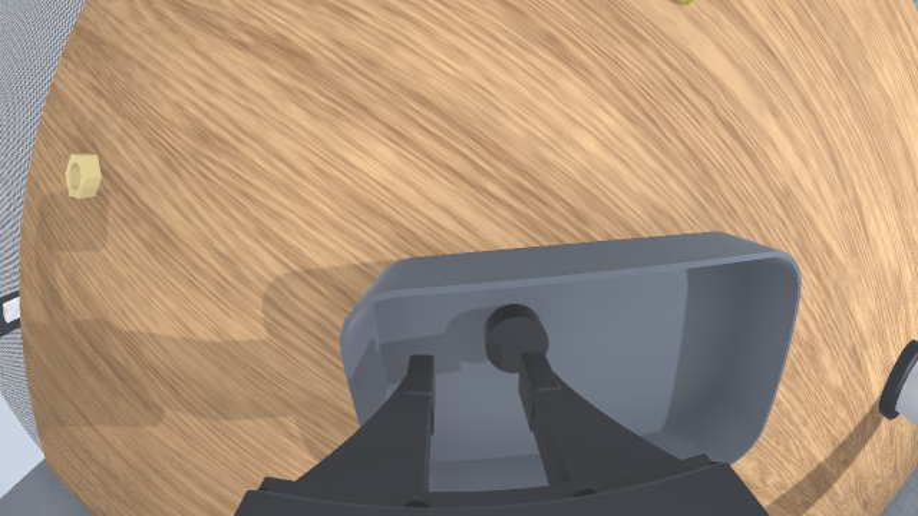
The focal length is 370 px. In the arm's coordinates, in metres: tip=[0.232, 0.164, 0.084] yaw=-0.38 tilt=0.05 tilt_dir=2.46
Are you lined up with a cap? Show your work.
Cap: pixel (512, 336)
Spot straight below the gripper: (475, 340)
Gap right in the picture ≈ 0.015 m
Gap up in the picture ≈ 0.009 m
Picture right, in the arm's axes = (cos(yaw), sin(yaw)) = (cos(-0.38), sin(-0.38)) = (0.929, -0.371)
Picture up, in the arm's axes = (-sin(yaw), cos(yaw)) = (0.371, 0.929)
Move = gap right × picture right + gap up × picture up = 0.015 × (0.929, -0.371) + 0.009 × (0.371, 0.929) = (0.017, 0.003) m
New position = tip + move = (0.232, 0.164) + (0.017, 0.003) = (0.249, 0.167) m
Distance to move = √(0.017² + 0.003²) = 0.017 m
Lined up (within 0.02 m)? 0.017 < 0.02, so yes
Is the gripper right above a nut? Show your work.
Nut: pixel (88, 175)
Spot straight below the gripper: (475, 340)
Gap right in the picture ≈ -0.222 m
Gap up in the picture ≈ 0.087 m
Picture right, in the arm's axes = (cos(yaw), sin(yaw)) = (cos(-0.38), sin(-0.38)) = (0.929, -0.371)
Picture up, in the arm's axes = (-sin(yaw), cos(yaw)) = (0.371, 0.929)
Move = gap right × picture right + gap up × picture up = -0.222 × (0.929, -0.371) + 0.087 × (0.371, 0.929) = (-0.174, 0.163) m
New position = tip + move = (0.232, 0.164) + (-0.174, 0.163) = (0.058, 0.327) m
Distance to move = √((-0.174)² + 0.163²) = 0.238 m
Lined up (within 0.02 m)? 0.238 ≥ 0.02, so no
